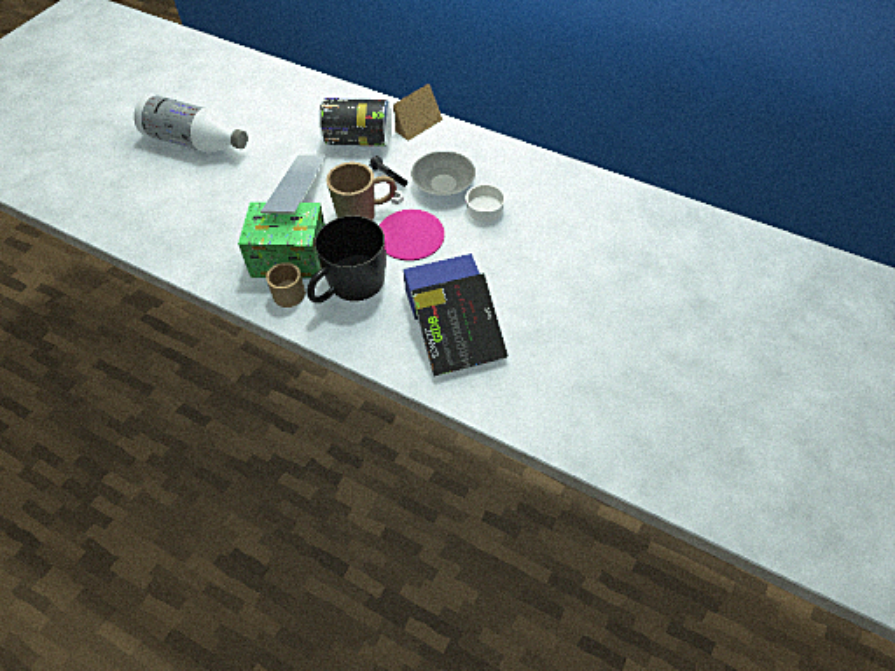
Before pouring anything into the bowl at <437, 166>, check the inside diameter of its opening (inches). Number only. 4
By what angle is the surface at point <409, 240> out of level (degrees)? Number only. 0
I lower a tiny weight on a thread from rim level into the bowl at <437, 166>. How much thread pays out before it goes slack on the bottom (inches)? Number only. 1
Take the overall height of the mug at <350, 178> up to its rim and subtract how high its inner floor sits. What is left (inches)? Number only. 3
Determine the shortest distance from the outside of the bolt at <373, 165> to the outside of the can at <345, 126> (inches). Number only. 1
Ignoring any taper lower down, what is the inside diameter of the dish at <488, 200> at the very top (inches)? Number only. 2
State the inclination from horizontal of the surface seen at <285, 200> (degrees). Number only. 22
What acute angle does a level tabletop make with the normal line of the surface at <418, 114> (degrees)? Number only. 31
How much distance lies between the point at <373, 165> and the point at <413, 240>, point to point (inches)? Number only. 7
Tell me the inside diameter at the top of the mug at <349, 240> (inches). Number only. 4
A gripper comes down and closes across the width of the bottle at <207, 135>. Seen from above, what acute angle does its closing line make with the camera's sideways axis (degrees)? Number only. 68
